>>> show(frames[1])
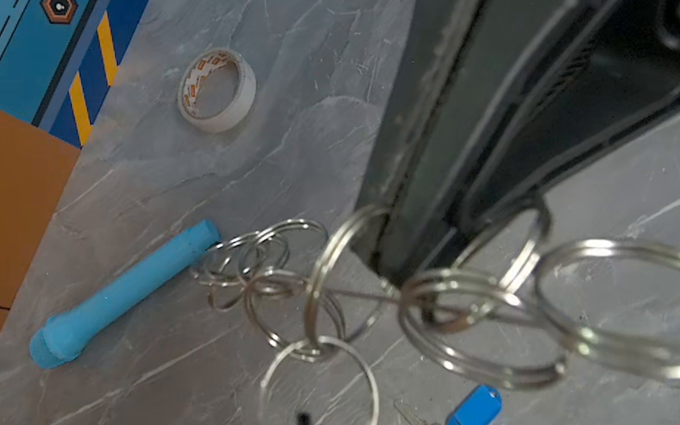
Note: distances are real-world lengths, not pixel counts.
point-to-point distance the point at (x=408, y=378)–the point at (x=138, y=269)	11.5 in.
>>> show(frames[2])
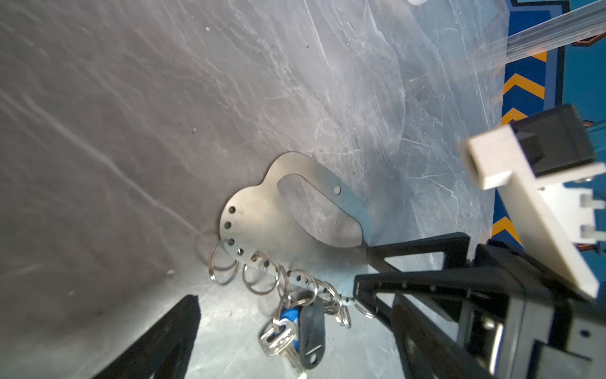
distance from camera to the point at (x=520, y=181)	4.6 in.
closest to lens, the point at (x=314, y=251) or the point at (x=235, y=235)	The point at (x=235, y=235).
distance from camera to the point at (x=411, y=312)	3.4 in.
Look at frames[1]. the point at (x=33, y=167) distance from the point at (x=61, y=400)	10.1 in.
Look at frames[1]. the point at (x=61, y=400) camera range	23.4 in.
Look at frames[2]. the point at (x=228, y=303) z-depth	5.0 in.
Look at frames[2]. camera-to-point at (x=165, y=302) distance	4.3 in.
